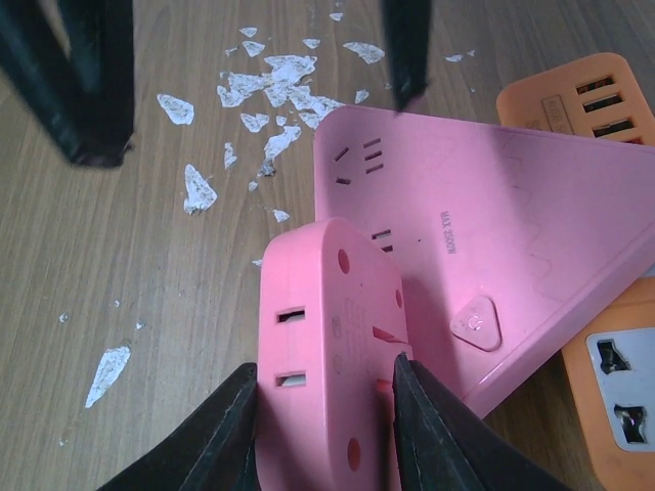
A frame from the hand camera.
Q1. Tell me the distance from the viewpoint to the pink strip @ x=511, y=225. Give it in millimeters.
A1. 122 mm

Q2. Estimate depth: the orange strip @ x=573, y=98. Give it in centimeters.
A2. 16.1 cm

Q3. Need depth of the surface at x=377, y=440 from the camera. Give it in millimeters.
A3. 84 mm

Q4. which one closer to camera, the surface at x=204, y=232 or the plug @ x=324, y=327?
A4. the plug @ x=324, y=327

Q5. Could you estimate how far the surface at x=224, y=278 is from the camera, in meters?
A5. 0.190 m

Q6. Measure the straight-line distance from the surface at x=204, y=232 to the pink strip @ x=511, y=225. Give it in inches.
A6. 5.7 in

